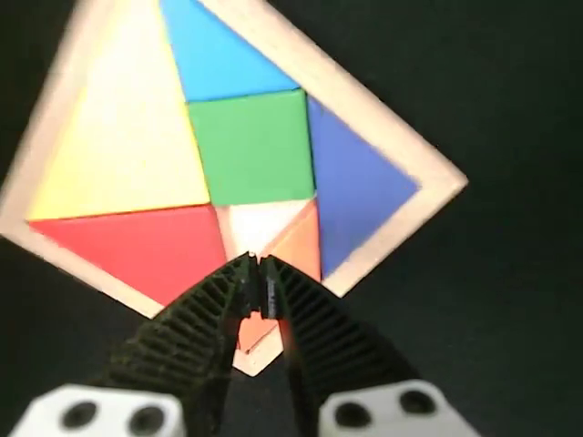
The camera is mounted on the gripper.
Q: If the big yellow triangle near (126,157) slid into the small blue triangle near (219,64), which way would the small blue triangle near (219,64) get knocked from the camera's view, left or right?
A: right
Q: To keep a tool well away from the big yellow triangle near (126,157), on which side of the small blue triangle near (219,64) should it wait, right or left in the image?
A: right
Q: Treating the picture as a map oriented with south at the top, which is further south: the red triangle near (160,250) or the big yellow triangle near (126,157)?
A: the big yellow triangle
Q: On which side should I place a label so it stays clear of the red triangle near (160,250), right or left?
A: right
